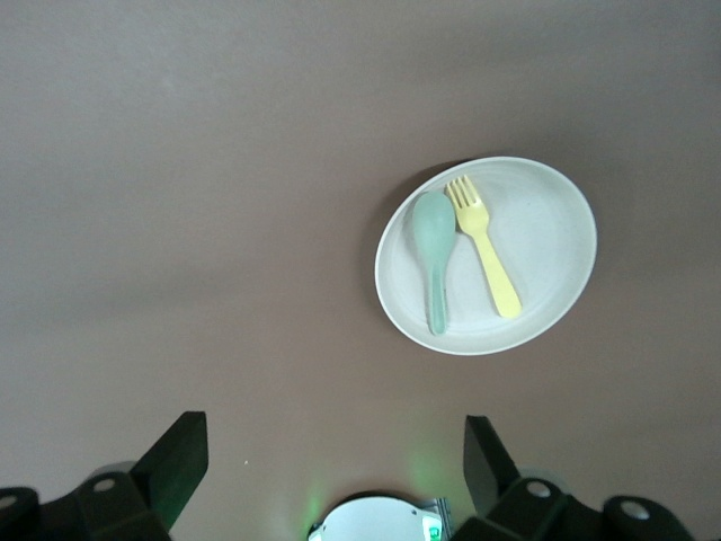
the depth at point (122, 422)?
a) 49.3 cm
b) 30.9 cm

a

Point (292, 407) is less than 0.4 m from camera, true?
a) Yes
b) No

b

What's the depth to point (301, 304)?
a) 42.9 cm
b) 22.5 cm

a

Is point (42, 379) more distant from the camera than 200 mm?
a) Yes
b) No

a

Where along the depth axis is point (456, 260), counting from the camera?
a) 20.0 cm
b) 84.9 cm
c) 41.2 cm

c

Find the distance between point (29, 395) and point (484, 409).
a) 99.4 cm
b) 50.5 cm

b

